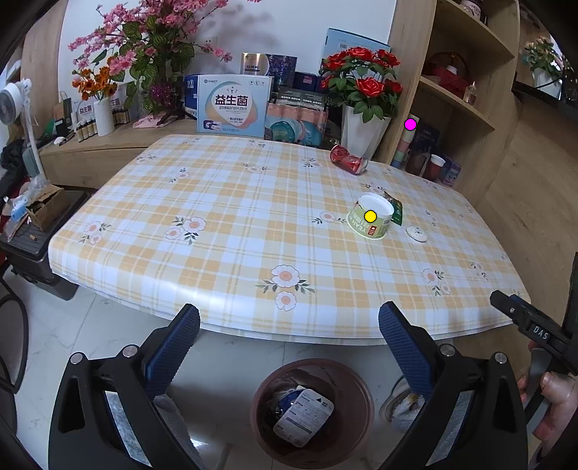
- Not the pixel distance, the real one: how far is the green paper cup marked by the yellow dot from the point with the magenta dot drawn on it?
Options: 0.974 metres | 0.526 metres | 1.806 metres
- 0.526 metres
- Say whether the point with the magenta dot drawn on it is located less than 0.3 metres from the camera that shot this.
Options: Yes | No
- No
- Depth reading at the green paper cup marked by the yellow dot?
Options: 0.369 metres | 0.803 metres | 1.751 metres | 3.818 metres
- 0.369 metres
